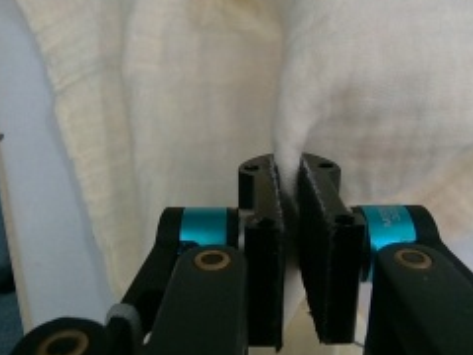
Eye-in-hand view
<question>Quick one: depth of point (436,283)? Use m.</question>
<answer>0.063 m, roughly.</answer>
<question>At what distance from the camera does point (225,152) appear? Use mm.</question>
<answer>The camera is 154 mm from point (225,152).</answer>
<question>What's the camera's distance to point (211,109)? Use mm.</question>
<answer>It's about 162 mm away.</answer>
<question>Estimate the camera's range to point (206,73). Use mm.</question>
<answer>Approximately 167 mm.</answer>
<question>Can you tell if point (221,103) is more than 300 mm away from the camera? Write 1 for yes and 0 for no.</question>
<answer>0</answer>
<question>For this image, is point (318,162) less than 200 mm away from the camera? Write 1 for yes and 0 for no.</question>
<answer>1</answer>
